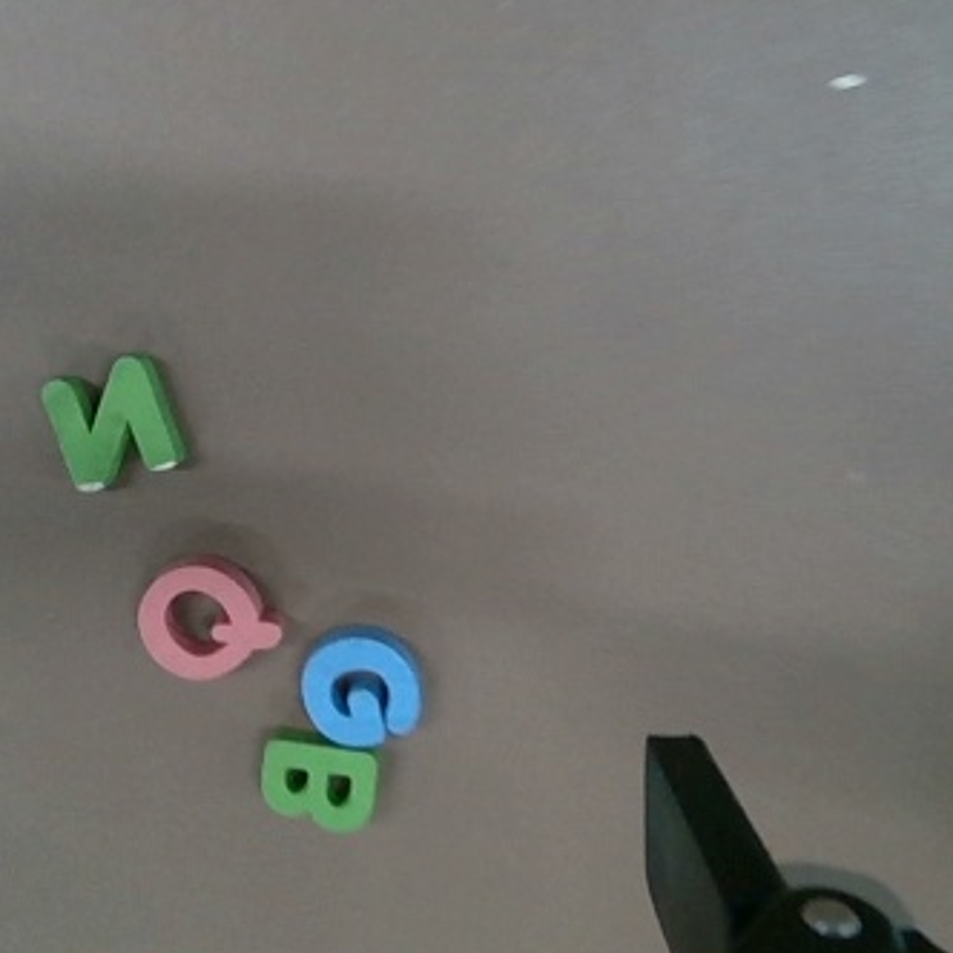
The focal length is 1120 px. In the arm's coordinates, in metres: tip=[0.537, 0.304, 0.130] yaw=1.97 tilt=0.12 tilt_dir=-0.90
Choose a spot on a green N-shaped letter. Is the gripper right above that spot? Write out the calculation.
Green N-shaped letter: pixel (93, 429)
Going straight down, the gripper lands at: (405, 504)
Gap right in the image ≈ -0.082 m
Gap up in the image ≈ 0.022 m
Image right, in the arm's axes = (cos(yaw), sin(yaw)) = (cos(1.97), sin(1.97)) = (-0.389, 0.921)
Image up, in the arm's axes = (-sin(yaw), cos(yaw)) = (-0.921, -0.389)
Move = gap right × image right + gap up × image up = -0.082 × (-0.389, 0.921) + 0.022 × (-0.921, -0.389) = (0.012, -0.084) m
New position = tip + move = (0.537, 0.304) + (0.012, -0.084) = (0.549, 0.220) m
Length of the move = √(0.012² + (-0.084)²) = 0.085 m
Lined up (within 0.02 m)? 0.085 ≥ 0.02, so no
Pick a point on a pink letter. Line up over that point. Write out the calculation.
Pink letter: pixel (248, 630)
Going straight down, the gripper lands at: (405, 504)
Gap right in the image ≈ -0.041 m
Gap up in the image ≈ -0.034 m
Image right, in the arm's axes = (cos(yaw), sin(yaw)) = (cos(1.97), sin(1.97)) = (-0.389, 0.921)
Image up, in the arm's axes = (-sin(yaw), cos(yaw)) = (-0.921, -0.389)
Move = gap right × image right + gap up × image up = -0.041 × (-0.389, 0.921) + (-0.034) × (-0.921, -0.389) = (0.047, -0.025) m
New position = tip + move = (0.537, 0.304) + (0.047, -0.025) = (0.584, 0.279) m
Length of the move = √(0.047² + (-0.025)²) = 0.053 m
Lined up to begin with (within 0.02 m)? 0.053 ≥ 0.02, so no
